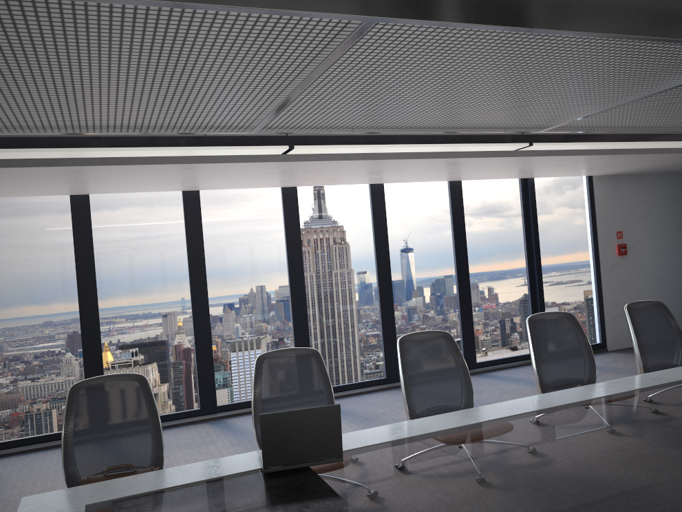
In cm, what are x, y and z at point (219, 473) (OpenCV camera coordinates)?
(-55, 99, 280)

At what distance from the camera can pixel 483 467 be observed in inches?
103

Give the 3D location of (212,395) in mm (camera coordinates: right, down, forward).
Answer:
(-1445, 1561, 6866)

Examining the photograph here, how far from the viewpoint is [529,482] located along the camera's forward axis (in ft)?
7.87

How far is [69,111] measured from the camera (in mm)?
2279

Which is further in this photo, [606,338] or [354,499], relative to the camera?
[606,338]

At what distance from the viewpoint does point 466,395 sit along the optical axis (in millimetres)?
3849

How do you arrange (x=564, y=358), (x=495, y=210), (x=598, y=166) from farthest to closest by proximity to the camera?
(x=495, y=210) > (x=598, y=166) > (x=564, y=358)

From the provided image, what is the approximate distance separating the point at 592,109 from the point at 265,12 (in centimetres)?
210

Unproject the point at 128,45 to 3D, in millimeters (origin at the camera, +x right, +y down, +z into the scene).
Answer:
(-580, -572, 1665)

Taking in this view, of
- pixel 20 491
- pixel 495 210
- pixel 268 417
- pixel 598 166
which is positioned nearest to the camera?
pixel 268 417

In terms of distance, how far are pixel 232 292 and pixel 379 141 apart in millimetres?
3262

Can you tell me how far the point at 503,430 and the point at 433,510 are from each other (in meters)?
1.00

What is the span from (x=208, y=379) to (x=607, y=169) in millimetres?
5683

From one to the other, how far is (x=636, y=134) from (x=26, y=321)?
20.0 ft

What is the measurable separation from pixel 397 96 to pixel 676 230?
28.1ft

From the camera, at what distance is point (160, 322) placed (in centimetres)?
670

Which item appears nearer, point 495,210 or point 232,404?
point 232,404

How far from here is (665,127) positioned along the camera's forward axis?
3.73 metres

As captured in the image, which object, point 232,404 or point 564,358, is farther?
point 232,404

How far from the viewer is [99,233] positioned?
6.50m

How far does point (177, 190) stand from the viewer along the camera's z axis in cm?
654

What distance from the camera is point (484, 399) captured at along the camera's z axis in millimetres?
6700
